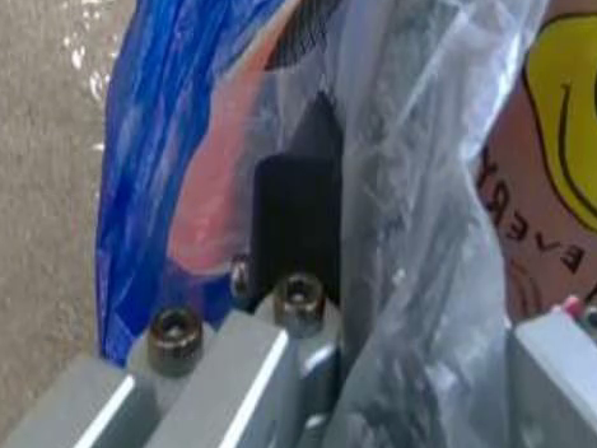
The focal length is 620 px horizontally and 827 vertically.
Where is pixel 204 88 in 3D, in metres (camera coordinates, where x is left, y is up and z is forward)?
(0.024, 0.026, 0.158)

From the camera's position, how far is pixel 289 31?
14.9 centimetres

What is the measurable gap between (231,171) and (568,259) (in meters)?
0.142

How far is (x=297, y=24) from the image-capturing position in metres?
0.147

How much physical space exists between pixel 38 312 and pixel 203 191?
10.83 inches

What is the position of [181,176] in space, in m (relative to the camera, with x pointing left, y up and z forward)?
(0.031, 0.010, 0.164)

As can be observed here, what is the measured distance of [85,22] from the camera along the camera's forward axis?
1.469 ft

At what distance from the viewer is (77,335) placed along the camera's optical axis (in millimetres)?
399

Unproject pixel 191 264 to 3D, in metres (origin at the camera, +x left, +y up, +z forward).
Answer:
(0.028, -0.008, 0.163)

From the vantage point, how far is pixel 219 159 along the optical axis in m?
0.157

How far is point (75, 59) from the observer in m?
0.438

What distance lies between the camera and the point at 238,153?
0.155 m

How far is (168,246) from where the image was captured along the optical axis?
167 mm

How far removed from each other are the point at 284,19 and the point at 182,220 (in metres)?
0.048

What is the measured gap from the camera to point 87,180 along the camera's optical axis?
42.3 cm
